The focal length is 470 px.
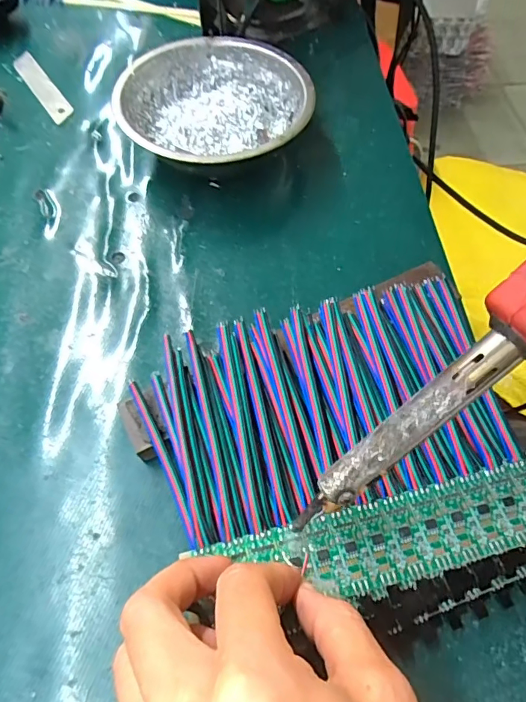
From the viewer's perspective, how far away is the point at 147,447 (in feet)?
0.71

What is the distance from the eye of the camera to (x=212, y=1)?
0.37m

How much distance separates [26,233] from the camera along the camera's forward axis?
30.1 centimetres

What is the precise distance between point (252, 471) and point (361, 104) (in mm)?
292

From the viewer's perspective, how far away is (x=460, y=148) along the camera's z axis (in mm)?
1423

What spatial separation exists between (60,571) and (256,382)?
121mm

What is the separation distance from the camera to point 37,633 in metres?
0.20

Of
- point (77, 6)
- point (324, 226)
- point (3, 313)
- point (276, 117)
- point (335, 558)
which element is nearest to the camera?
point (335, 558)

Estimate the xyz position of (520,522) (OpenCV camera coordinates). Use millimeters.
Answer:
(109, 73, 198)

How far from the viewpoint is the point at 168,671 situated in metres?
0.13

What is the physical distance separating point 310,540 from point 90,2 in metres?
0.52

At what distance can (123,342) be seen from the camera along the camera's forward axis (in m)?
0.26

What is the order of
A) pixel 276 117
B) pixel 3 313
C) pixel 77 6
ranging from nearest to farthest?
1. pixel 3 313
2. pixel 276 117
3. pixel 77 6

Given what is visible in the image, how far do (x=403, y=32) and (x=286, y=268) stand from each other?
0.37 metres

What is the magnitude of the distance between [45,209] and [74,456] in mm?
174

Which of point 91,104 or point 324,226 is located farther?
point 91,104

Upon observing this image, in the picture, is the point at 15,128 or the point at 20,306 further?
the point at 15,128

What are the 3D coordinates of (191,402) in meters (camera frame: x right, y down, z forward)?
(-0.034, 0.024, 0.221)

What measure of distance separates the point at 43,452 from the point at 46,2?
1.463ft

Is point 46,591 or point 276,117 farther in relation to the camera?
point 276,117

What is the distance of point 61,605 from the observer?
0.661 feet

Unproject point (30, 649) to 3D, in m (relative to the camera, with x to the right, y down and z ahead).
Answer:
(-0.096, 0.124, 0.194)

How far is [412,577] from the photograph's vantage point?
0.621ft
